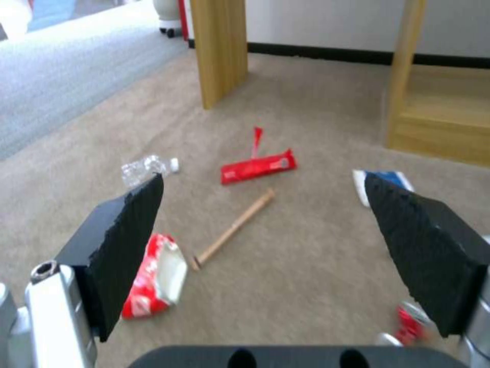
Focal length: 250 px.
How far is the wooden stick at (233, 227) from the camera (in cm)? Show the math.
Physical span ≈ 25.1 cm
Edges: (192, 267), (272, 190)
Apparent span = √((272 − 192)² + (267 − 190)²) = 111 px
Distance = focal length × physical span ÷ apparent span = 250 × 25.1 ÷ 111 = 56.5 cm
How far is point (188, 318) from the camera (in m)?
0.460
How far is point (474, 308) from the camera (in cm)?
7.1
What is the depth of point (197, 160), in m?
0.799
